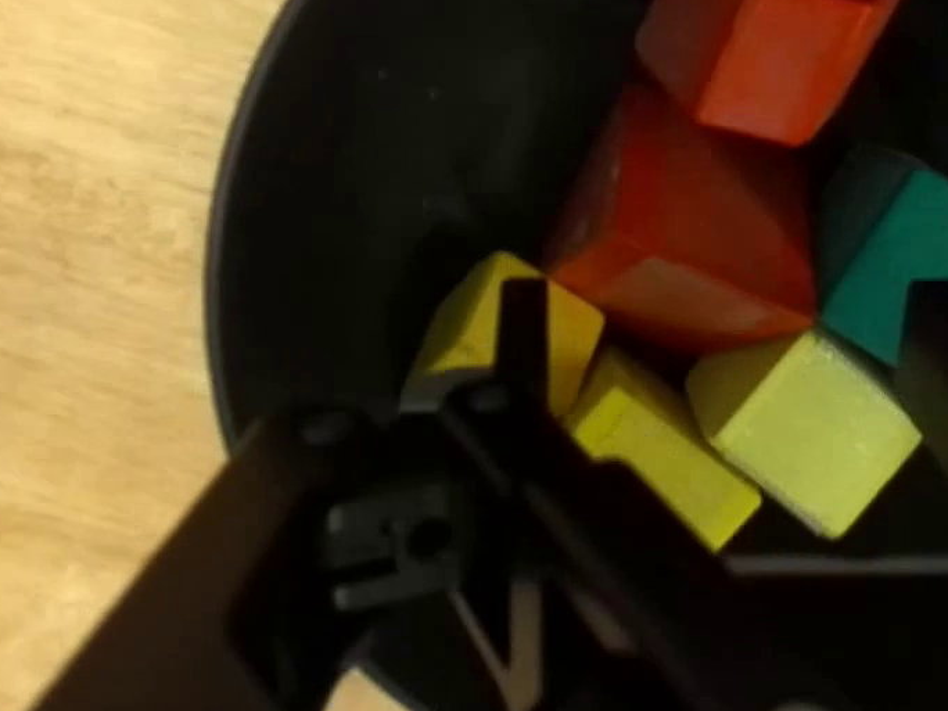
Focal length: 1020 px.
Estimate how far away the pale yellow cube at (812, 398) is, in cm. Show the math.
True size ≈ 2.8 cm
Endpoints: (745, 478), (849, 356)
Size in the image = √((849 − 745)² + (478 − 356)²) = 160 px
Distance = focal length × true size / size in the image = 1020 × 2.8 / 160 = 17.9 cm
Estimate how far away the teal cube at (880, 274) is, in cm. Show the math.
True size ≈ 3.2 cm
Endpoints: (838, 337), (947, 178)
Size in the image = √((947 − 838)² + (337 − 178)²) = 193 px
Distance = focal length × true size / size in the image = 1020 × 3.2 / 193 = 16.9 cm
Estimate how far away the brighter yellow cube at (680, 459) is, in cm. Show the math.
True size ≈ 3.8 cm
Endpoints: (583, 386), (752, 514)
Size in the image = √((752 − 583)² + (514 − 386)²) = 212 px
Distance = focal length × true size / size in the image = 1020 × 3.8 / 212 = 18.3 cm
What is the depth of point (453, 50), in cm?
18.2
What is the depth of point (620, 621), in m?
0.081
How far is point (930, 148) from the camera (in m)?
0.197
